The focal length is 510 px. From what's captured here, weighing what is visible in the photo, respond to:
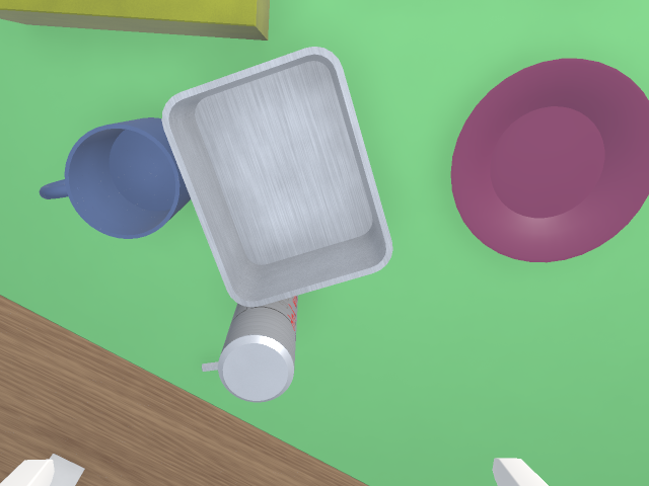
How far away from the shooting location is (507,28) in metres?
0.411

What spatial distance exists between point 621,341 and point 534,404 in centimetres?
9.9

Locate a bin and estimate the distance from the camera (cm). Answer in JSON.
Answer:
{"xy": [280, 177], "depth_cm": 43.7}

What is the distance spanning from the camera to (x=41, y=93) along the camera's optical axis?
1.354ft

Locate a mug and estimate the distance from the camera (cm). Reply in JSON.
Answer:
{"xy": [123, 179], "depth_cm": 43.2}

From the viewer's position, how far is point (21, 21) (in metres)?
0.373

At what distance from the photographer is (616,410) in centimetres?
51.9

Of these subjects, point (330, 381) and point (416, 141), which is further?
point (330, 381)

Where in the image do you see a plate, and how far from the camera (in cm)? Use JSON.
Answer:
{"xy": [556, 160], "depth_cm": 44.0}

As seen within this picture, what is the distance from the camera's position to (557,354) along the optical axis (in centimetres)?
49.9

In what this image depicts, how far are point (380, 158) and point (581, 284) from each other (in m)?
0.219

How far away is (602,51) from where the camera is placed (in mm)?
419

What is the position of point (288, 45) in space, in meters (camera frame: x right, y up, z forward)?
(-0.030, 0.161, 0.409)

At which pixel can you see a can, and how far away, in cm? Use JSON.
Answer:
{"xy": [260, 350], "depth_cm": 34.0}

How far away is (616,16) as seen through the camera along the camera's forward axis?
1.351ft

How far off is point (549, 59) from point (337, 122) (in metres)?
0.175

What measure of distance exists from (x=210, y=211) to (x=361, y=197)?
13.6cm

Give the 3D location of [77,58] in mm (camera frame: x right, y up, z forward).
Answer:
(-204, 153, 406)

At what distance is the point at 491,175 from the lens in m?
0.442

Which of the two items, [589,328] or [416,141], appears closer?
[416,141]
